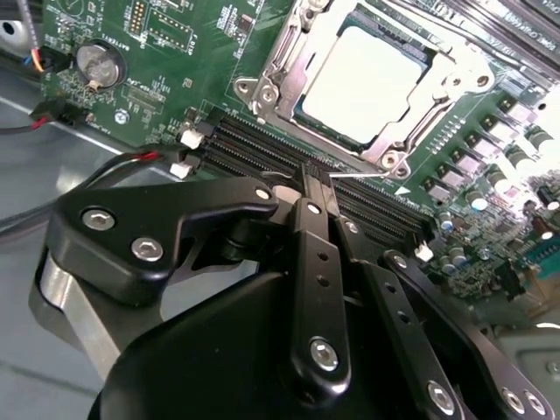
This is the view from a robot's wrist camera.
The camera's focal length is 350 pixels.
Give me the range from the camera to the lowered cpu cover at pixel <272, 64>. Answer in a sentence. The lowered cpu cover at pixel <272, 64> is at a depth of 15.5 cm.
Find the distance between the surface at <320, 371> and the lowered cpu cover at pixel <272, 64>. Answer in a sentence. A string stretched from the surface at <320, 371> to the lowered cpu cover at pixel <272, 64> would measure 13.3 cm.
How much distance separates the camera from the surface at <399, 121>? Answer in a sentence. In this image, the depth of the surface at <399, 121> is roughly 16.3 cm.
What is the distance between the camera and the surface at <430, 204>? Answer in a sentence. The distance between the lens and the surface at <430, 204> is 19.9 cm.
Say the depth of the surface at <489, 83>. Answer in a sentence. From the lens, the surface at <489, 83> is about 15.3 cm away.
